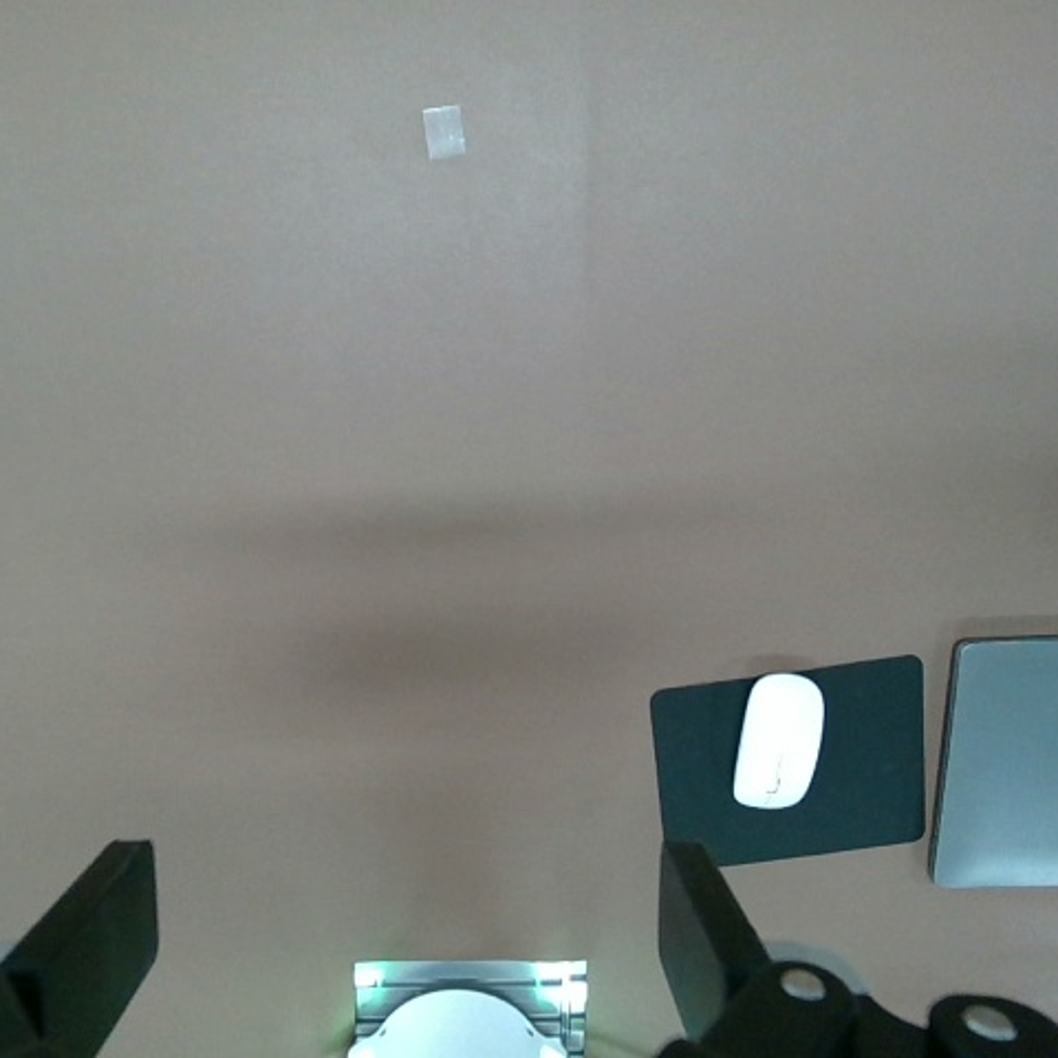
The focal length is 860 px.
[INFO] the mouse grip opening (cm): 6.1
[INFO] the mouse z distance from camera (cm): 64.0
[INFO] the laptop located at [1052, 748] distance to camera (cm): 64.6
